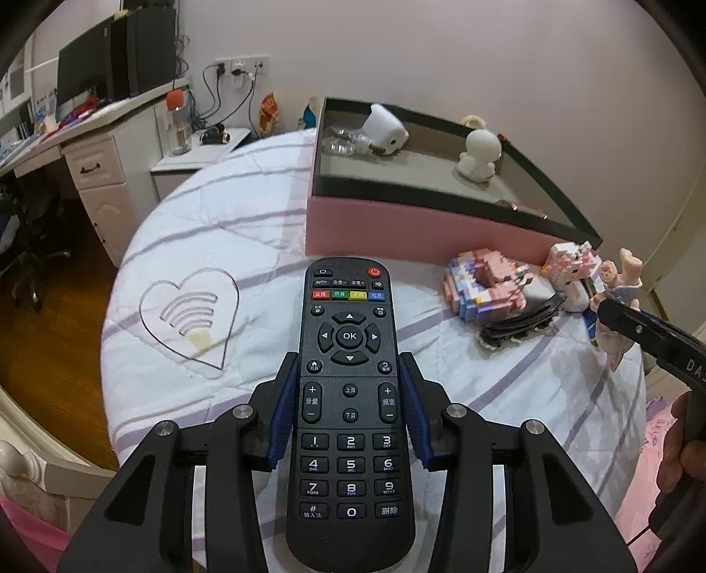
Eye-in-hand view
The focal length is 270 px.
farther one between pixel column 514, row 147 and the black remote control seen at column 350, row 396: pixel column 514, row 147
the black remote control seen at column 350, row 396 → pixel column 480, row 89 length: 1.291 metres
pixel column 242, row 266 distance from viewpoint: 0.163 metres
